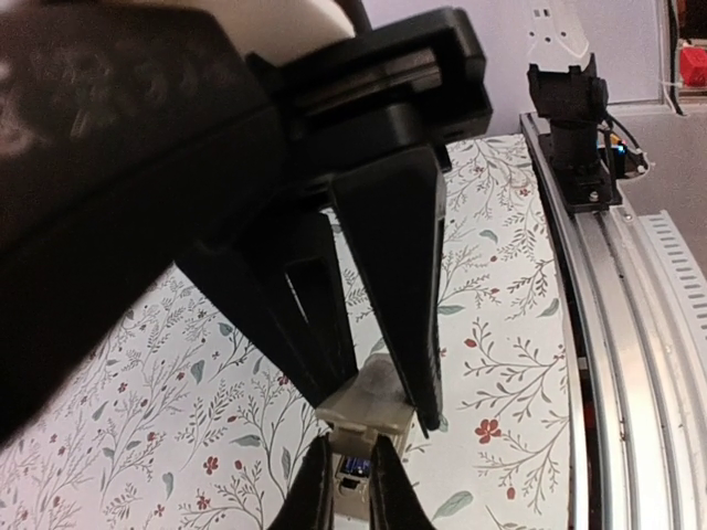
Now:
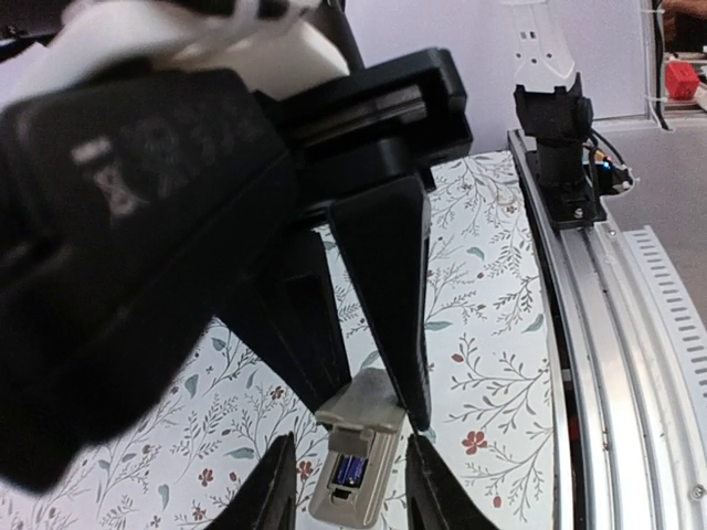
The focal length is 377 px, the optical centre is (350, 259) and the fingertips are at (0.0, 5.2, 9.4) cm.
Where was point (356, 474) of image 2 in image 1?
[364, 463]
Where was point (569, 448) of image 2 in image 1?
[585, 438]
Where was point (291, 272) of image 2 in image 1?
[294, 255]
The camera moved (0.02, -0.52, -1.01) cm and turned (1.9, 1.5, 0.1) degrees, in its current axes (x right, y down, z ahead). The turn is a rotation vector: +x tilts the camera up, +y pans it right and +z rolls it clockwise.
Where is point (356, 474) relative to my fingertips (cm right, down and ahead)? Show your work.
Match in image 1: (364, 463)
Lens distortion: too large to triangulate
Depth: about 22.5 cm
Right of the camera: about 0.4 cm
Down from the camera: about 14.4 cm
Offset = (right, down, depth) - fingertips = (0.4, 14.4, 22.5) - (0.0, 5.2, 9.4) = (0.4, 9.2, 13.1) cm
Between the fingers? no
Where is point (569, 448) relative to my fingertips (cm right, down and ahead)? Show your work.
Match in image 1: (585, 438)
Lens distortion: too large to triangulate
Depth: about 21.1 cm
Right of the camera: about 15.4 cm
Down from the camera: about 13.2 cm
Offset = (right, down, depth) - fingertips = (15.4, 13.2, 21.1) - (0.0, 5.2, 9.4) = (15.4, 8.0, 11.7) cm
Between the fingers? no
